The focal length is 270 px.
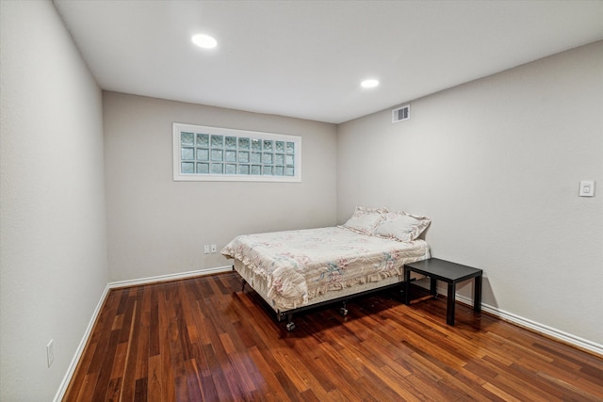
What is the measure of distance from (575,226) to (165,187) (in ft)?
14.1

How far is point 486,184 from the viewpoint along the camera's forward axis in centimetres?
281

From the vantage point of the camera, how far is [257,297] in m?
3.15

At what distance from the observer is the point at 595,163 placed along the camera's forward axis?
2127mm

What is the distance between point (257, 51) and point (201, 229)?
2.52m

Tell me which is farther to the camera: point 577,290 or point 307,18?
point 577,290

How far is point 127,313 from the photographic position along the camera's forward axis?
2.76m

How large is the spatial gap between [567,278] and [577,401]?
1.01 m

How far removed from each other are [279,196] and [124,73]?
2546 millimetres

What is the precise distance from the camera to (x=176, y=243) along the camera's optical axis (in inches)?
146

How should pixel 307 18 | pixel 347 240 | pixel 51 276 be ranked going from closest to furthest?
pixel 51 276 → pixel 307 18 → pixel 347 240

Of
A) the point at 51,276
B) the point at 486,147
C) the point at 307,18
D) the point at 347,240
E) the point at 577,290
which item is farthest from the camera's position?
the point at 347,240

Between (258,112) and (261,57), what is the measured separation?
71.8 inches

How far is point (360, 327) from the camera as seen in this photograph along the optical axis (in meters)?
2.52

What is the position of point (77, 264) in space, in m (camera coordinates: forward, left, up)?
(2.10, 1.72, -0.48)

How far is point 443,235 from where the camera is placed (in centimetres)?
323

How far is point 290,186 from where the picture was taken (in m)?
4.61

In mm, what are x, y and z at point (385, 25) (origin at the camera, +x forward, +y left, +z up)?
(1941, -600, 1247)

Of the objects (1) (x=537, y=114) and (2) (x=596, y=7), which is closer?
(2) (x=596, y=7)

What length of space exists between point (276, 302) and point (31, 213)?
1726 mm

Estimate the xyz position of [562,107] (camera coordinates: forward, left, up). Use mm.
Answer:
(2293, -2198, 784)

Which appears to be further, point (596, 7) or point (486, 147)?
point (486, 147)

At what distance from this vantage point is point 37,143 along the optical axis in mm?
1442
